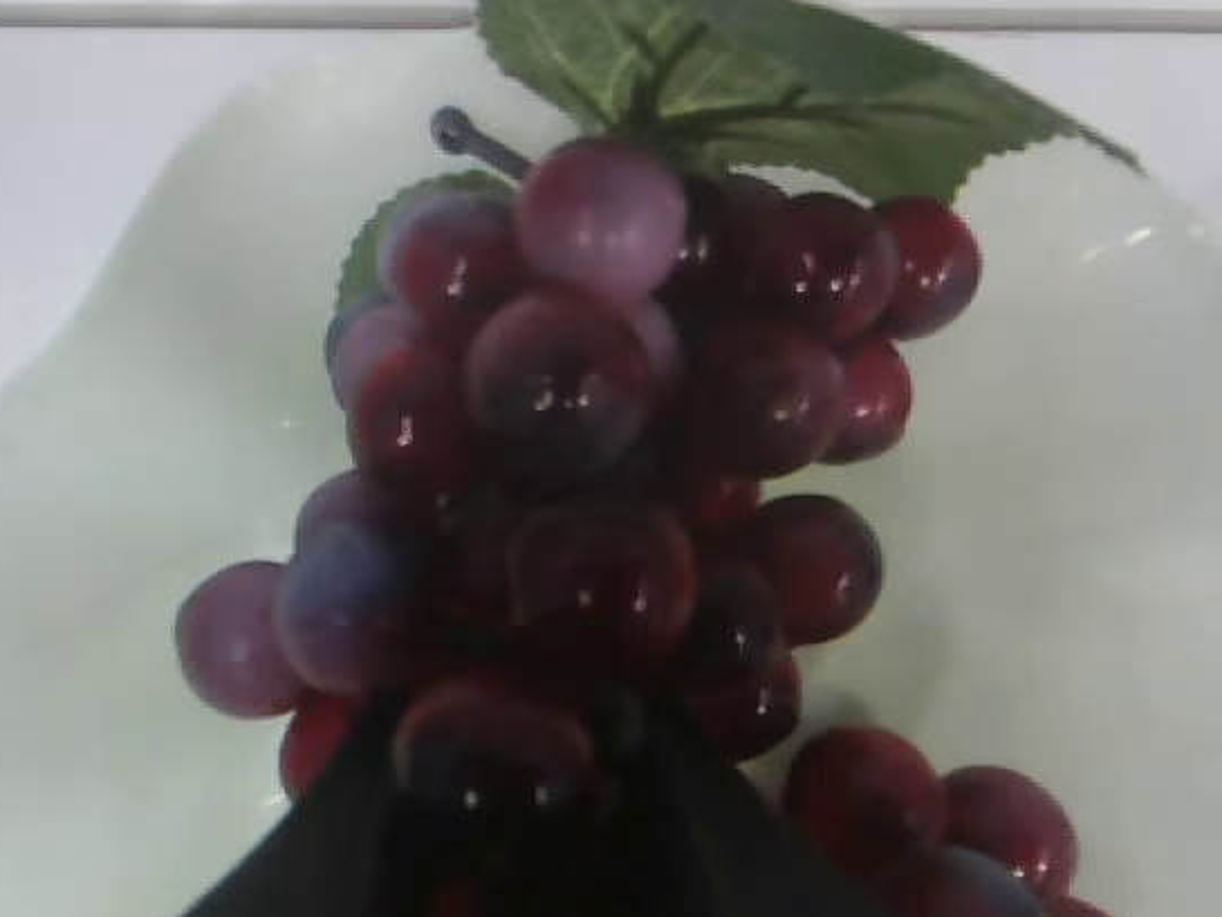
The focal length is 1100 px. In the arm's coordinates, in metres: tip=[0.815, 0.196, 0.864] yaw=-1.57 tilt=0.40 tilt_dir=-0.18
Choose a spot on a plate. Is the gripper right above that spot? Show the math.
Plate: at (1039, 640)
Going straight down, the gripper lands at: (526, 772)
Offset right in the picture ≈ 0.104 m
Offset up in the picture ≈ 0.005 m
Picture right, in the arm's axes = (cos(yaw), sin(yaw)) = (cos(-1.57), sin(-1.57)) = (0.001, -1.000)
Picture up, in the arm's axes = (-sin(yaw), cos(yaw)) = (1.000, 0.001)
Move = offset right × picture right + offset up × picture up = 0.104 × (0.001, -1.000) + 0.005 × (1.000, 0.001) = (0.005, -0.104) m
Goal = tip + move = (0.815, 0.196) + (0.005, -0.104) = (0.820, 0.092) m
Length of the move = √(0.005² + (-0.104)²) = 0.104 m
Lined up (within 0.02 m)? 0.104 ≥ 0.02, so no
